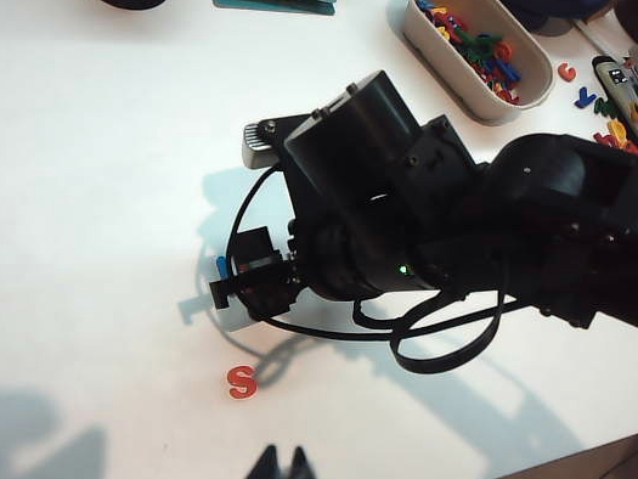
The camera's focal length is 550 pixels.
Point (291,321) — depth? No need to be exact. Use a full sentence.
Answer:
The camera depth at point (291,321) is 18 inches.
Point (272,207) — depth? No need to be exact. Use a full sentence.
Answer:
The camera depth at point (272,207) is 19 inches.
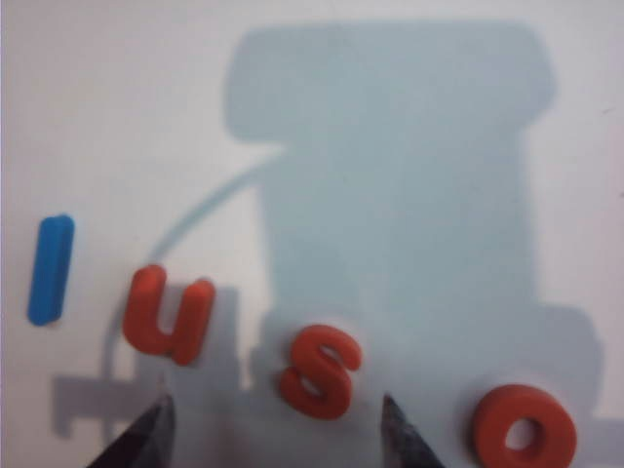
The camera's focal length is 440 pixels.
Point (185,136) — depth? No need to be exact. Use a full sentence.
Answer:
The camera depth at point (185,136) is 5 inches.
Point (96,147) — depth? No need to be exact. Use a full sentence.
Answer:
The camera depth at point (96,147) is 5 inches.
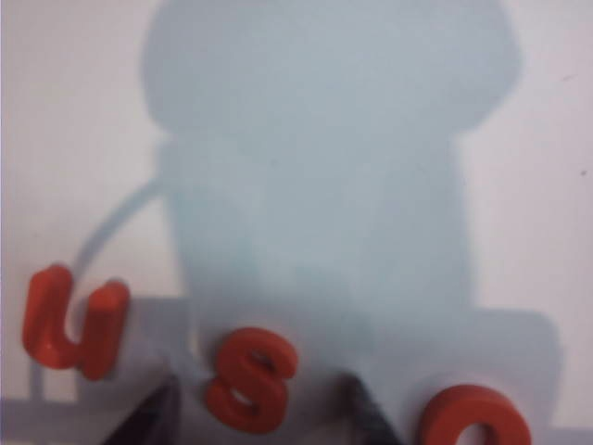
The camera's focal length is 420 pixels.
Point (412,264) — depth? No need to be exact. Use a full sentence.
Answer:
The camera depth at point (412,264) is 4 inches.
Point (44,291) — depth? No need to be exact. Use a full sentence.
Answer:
The camera depth at point (44,291) is 4 inches.
